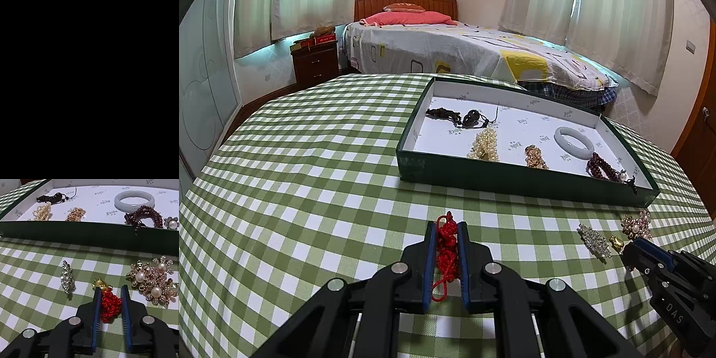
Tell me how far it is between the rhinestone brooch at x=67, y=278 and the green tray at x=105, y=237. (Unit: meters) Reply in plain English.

~0.059 m

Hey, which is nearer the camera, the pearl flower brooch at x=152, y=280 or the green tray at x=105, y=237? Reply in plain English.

The pearl flower brooch is closer to the camera.

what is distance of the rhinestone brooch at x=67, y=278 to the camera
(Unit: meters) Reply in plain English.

Roughly 0.143 m from the viewpoint.

